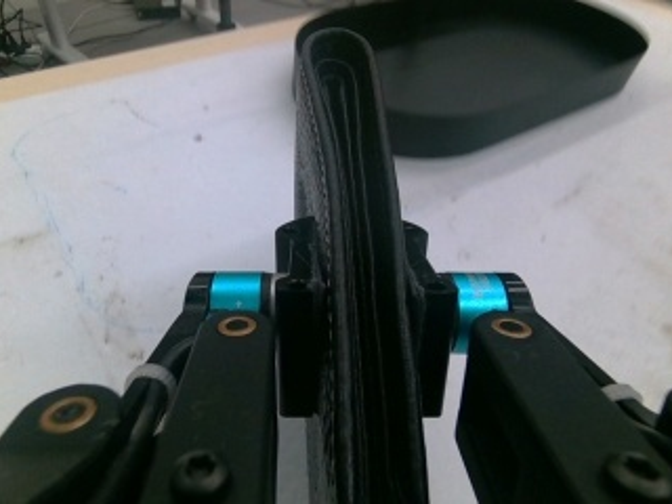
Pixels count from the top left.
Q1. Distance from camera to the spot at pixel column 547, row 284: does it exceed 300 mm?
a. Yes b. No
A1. b

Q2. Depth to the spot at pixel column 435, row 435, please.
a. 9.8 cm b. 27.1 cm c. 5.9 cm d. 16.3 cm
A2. d

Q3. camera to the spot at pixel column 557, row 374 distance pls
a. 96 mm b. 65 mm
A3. b

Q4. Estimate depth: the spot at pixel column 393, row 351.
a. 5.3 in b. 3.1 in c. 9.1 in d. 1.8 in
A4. b

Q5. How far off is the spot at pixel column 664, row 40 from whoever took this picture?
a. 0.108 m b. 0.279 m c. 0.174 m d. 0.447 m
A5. d

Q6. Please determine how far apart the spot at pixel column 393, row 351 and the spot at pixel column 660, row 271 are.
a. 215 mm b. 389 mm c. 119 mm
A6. a

